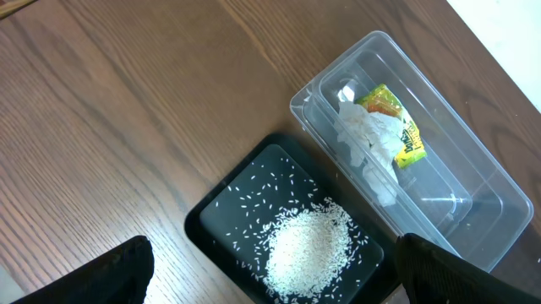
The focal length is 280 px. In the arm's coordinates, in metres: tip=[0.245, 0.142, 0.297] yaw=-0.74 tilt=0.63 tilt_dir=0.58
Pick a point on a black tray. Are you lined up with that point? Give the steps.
Black tray: at (216, 219)
Spot straight below the gripper: (232, 207)
Offset right in the image ≈ -0.021 m
Offset up in the image ≈ -0.017 m
Image right, in the arm's axes = (cos(yaw), sin(yaw)) = (cos(-0.74), sin(-0.74)) = (0.738, -0.674)
Image up, in the arm's axes = (-sin(yaw), cos(yaw)) = (0.674, 0.738)
Move = offset right · image right + offset up · image up = -0.021 · (0.738, -0.674) + (-0.017) · (0.674, 0.738) = (-0.027, 0.002) m
New position = tip + move = (0.245, 0.142) + (-0.027, 0.002) = (0.218, 0.144) m
Length of the move = √((-0.027)² + 0.002²) = 0.027 m
Lined up (within 0.02 m)? 0.027 ≥ 0.02, so no
